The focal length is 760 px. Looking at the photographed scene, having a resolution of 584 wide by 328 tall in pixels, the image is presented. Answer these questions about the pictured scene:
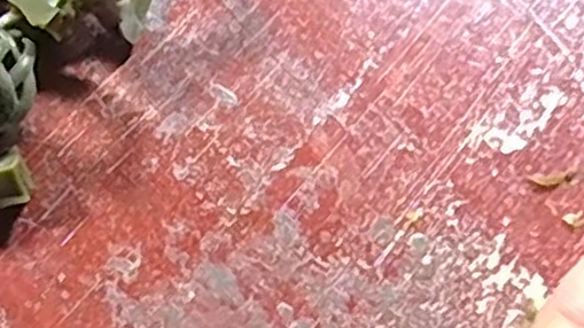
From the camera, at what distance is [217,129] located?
17.2cm

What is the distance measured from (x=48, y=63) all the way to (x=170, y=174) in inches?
1.57

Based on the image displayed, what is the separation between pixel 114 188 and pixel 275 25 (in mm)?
54

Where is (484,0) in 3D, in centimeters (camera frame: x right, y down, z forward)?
(4.5, -3.9, 18.8)

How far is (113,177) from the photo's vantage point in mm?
166

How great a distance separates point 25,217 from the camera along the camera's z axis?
0.161 meters

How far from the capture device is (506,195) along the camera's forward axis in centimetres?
17.3

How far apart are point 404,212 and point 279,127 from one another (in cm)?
3.3

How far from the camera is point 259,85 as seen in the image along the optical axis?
0.578ft

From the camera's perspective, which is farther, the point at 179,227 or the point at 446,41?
the point at 446,41

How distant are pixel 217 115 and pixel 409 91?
1.75 inches

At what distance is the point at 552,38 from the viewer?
0.186 metres

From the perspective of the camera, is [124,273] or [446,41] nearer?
[124,273]

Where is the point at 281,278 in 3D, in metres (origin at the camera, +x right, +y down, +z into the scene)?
(-0.002, 0.024, 0.162)

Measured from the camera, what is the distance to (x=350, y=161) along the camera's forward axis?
172 millimetres

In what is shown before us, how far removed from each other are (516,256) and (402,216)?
0.025 m

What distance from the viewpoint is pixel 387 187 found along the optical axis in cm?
17.1

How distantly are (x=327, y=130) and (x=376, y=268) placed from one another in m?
0.033

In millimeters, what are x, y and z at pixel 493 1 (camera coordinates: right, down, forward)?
(47, -38, 188)

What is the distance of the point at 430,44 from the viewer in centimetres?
18.3
